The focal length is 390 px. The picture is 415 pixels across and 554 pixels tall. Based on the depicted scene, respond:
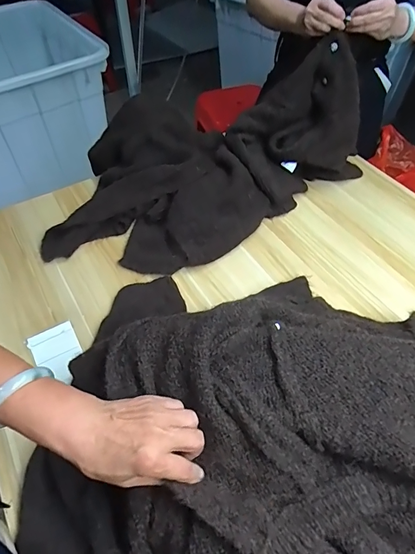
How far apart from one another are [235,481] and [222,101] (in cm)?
151.9

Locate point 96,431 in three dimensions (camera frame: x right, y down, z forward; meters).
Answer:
(-0.100, 0.138, 0.345)

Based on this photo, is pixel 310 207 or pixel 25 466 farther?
pixel 310 207

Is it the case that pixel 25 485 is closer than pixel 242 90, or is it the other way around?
pixel 25 485

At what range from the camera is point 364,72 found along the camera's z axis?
99.1 cm

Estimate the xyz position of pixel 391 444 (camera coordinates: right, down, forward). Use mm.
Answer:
(175, 159, 366)

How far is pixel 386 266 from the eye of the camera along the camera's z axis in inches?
30.37

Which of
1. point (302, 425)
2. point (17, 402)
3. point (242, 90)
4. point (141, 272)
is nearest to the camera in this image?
point (17, 402)

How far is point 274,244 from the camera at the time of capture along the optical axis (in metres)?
0.808

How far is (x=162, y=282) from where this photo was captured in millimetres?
740

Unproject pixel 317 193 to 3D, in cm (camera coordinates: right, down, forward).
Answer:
(26.0, -19.7, 91.3)

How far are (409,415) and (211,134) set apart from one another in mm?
816

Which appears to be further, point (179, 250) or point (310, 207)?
point (310, 207)

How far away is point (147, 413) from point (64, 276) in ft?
1.544

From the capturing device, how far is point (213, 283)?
783 mm

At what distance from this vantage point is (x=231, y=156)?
33.94 inches

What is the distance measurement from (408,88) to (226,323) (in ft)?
6.853

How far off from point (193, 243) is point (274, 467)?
0.474 m

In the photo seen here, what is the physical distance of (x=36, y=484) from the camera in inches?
20.37

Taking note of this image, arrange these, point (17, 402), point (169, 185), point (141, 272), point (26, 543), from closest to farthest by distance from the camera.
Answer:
1. point (17, 402)
2. point (26, 543)
3. point (141, 272)
4. point (169, 185)

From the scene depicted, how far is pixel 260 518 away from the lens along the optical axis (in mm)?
363

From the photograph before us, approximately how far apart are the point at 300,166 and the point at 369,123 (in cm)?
39.2

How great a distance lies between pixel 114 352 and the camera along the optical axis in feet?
1.459
